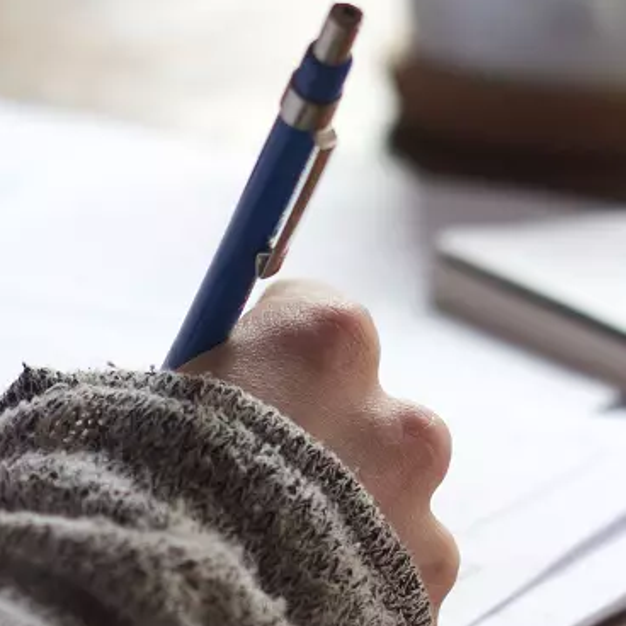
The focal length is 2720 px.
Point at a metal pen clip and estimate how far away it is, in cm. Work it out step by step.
Pixel: (298, 206)
Endpoints: (262, 278), (332, 130)
Size in the image = √((332 - 262)² + (278 - 130)²) = 164 px
True size ≈ 3.6 cm
Distance from the camera = focal length × true size / size in the image = 2720 × 3.6 / 164 = 59.7 cm
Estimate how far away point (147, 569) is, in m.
0.520
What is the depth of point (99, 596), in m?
0.520
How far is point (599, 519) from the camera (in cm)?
70.4
